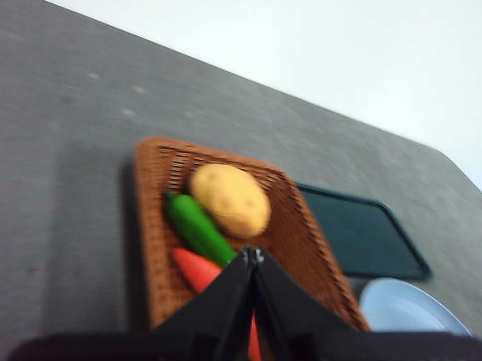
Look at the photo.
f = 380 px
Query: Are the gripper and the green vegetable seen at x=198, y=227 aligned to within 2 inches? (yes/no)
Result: no
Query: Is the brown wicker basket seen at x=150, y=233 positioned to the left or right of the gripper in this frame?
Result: Confirmed: left.
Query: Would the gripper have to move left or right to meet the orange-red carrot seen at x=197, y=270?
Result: Pretty sure it's left.
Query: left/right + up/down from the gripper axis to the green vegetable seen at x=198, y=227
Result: In the end effector's frame, pointing the fingers straight at the green vegetable seen at x=198, y=227 calls for a shift of 2.1 inches to the left and 3.8 inches down.
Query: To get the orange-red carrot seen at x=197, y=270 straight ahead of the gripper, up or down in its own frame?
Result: For pointing at the orange-red carrot seen at x=197, y=270, the required vertical shift in the tool frame is down.
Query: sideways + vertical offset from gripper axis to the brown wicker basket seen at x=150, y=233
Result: Move 3.2 inches to the left and 2.7 inches down.
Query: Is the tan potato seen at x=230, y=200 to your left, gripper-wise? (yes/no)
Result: yes
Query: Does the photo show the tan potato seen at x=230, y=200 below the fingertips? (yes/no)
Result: No.
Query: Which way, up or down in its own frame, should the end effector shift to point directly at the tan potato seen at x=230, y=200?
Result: To aim directly at the tan potato seen at x=230, y=200, the end effector must shift, in its own frame, down.
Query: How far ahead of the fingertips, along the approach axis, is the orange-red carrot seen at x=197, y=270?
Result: Something like 7.1 inches.
